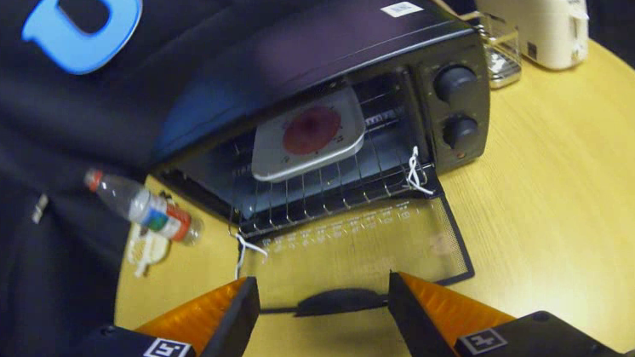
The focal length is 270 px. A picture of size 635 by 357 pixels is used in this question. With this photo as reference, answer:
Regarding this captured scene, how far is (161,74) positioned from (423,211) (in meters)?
0.610

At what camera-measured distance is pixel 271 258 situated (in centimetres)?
33.3

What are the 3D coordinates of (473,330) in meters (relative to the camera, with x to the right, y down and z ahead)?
(0.060, 0.070, 0.077)

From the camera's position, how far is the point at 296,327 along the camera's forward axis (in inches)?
10.60

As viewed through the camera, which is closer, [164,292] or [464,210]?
[464,210]

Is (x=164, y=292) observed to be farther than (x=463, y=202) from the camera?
Yes

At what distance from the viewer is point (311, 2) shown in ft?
1.477

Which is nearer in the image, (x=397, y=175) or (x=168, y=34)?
(x=397, y=175)

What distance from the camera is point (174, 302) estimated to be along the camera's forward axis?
0.358 m

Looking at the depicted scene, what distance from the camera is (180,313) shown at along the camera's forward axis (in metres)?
0.097

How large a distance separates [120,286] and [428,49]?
697 millimetres

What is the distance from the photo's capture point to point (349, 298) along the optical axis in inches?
10.48

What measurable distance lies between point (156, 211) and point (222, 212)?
0.128 m

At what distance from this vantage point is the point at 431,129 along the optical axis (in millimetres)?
218

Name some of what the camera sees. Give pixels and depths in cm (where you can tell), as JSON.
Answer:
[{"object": "wire rack", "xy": [323, 186]}, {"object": "black toaster oven", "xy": [332, 96]}, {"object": "small clear container", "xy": [501, 54]}, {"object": "dark door handle", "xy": [340, 301], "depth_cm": 26.8}, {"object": "wooden bench", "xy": [579, 189]}, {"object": "white toaster", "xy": [530, 16]}]

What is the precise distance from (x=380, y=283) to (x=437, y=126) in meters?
0.187

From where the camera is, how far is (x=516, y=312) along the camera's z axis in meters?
0.179

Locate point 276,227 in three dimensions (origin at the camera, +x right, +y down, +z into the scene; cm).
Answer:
(-4.6, 6.2, 29.9)
